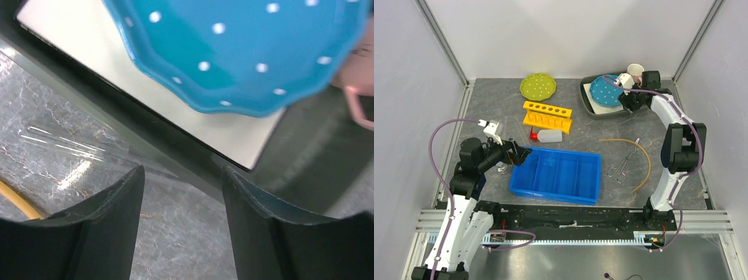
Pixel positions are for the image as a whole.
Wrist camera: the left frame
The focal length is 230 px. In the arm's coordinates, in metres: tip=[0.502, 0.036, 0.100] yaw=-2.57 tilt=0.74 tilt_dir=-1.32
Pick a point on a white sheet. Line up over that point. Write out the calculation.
White sheet: at (77, 58)
Going straight down, the gripper lands at: (175, 164)
Offset right in the picture ~ -0.066 m
Offset up in the picture ~ 0.077 m
Picture right, in the arm's axes = (cos(yaw), sin(yaw)) = (cos(-2.57), sin(-2.57)) = (-0.841, -0.541)
Picture up, in the arm's axes = (-sin(yaw), cos(yaw)) = (0.541, -0.841)
Move = offset right * picture right + offset up * picture up = -0.066 * (-0.841, -0.541) + 0.077 * (0.541, -0.841) = (0.097, -0.029) m
Goal = tip + move = (0.502, 0.036) + (0.097, -0.029) = (0.599, 0.007) m
Distance to move = sqrt(0.097**2 + (-0.029)**2) = 0.101 m
Lined up before the move (within 0.02 m)? 0.101 >= 0.02, so no
